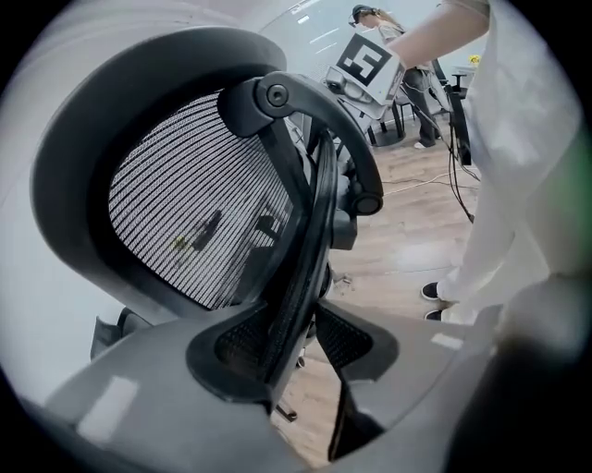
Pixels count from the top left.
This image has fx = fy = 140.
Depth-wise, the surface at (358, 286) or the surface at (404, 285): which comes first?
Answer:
the surface at (404, 285)
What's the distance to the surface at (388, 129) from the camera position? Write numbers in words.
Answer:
one hundred seventy-six centimetres
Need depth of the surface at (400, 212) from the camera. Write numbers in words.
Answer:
one hundred one centimetres
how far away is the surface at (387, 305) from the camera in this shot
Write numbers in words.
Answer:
seventy-four centimetres
